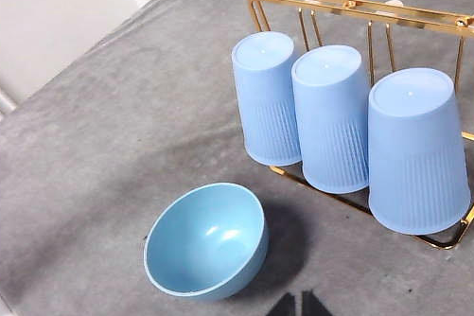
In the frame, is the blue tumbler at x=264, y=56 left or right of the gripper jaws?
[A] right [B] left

B

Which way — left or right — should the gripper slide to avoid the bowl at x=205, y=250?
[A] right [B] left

A

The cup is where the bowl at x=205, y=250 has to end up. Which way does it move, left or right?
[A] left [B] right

B

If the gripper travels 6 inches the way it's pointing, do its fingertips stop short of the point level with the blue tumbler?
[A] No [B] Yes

B

